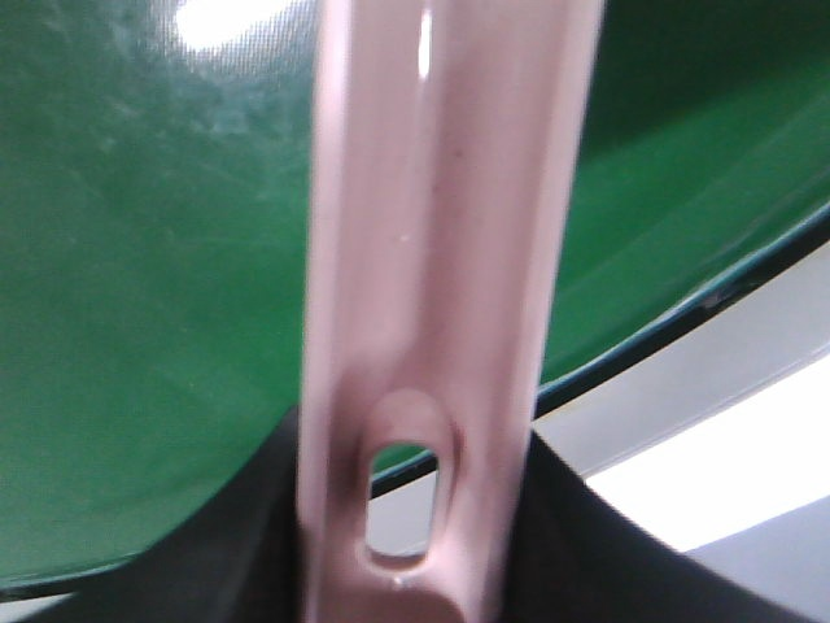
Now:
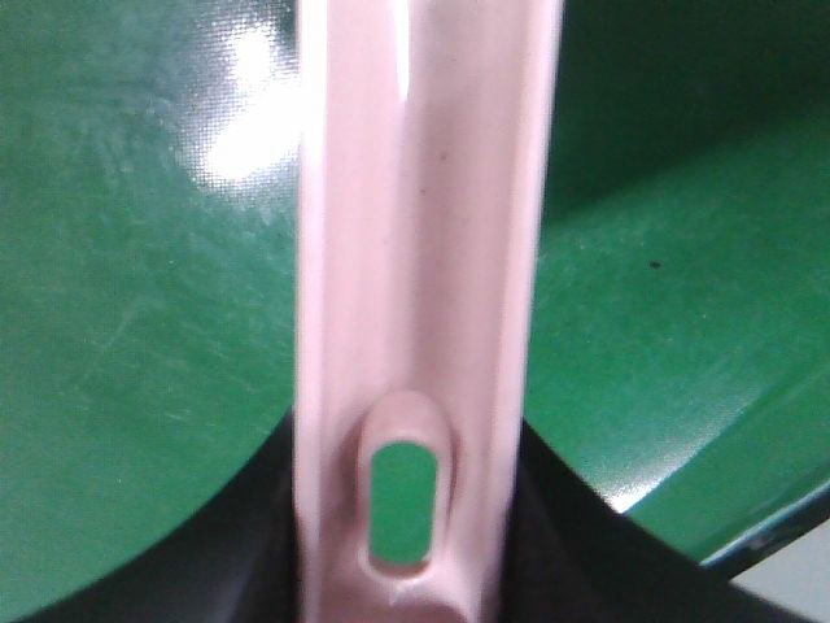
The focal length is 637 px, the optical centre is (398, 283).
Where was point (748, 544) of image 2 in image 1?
[706, 304]
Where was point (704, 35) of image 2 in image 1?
out of view
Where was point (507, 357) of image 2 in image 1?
moved
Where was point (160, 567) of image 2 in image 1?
on the gripper
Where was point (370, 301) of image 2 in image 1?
moved
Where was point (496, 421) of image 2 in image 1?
moved
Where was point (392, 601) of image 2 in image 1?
moved
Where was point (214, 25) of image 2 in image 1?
out of view
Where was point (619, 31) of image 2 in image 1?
out of view
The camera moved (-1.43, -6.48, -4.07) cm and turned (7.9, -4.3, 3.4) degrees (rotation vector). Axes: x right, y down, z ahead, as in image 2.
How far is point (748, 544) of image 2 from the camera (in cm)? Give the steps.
In image 1: (706, 304)
Lens distortion: small
With the camera's turn undone = (706, 304) rotated by (-7.9, 4.3, -3.4) degrees = (775, 375)
Parallax in y = 375 − 544 = -169 px
Pixels from centre = 375 − 283 = 92 px
Depth = (focal length × move down − pixels from centre × move ahead) ÷ parallax = (637 × (-6.48) − 92 × (-4.07)) ÷ (-169) = (-4127.76 − (-374.44)) ÷ (-169) = -3753.32 ÷ (-169) = 22.2 cm
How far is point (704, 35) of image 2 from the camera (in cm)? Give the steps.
In image 1: out of view, so can't triangulate
Depth by eye ≈ 14.7 cm
